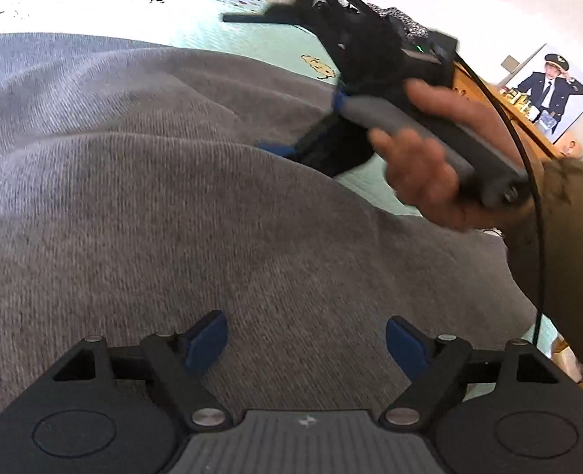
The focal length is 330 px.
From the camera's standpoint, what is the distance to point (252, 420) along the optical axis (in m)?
0.06

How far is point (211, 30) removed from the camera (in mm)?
429

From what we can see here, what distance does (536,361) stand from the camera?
6.4 centimetres

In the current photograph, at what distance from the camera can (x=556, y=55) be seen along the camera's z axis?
3.436 feet

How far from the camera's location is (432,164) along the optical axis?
15.6 centimetres

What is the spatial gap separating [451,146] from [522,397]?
13.3 centimetres

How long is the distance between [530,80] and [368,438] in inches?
70.78

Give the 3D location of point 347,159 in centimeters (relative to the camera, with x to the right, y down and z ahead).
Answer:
(3.8, -5.4, 22.5)

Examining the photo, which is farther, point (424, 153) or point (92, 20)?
point (92, 20)

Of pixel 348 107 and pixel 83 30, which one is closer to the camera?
pixel 348 107

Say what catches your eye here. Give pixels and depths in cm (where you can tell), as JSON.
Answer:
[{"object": "grey knit sweater", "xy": [135, 202]}, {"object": "mint-green quilted bedspread", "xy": [232, 33], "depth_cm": 46.4}]

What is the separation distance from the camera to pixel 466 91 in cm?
102.9

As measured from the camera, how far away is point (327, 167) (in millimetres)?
229

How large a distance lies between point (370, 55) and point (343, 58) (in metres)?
0.02

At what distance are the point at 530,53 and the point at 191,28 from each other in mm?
1702

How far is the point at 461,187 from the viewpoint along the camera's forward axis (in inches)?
5.98

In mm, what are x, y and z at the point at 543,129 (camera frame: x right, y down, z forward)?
(1141, -502, 1126)

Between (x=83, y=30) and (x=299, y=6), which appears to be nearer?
(x=299, y=6)
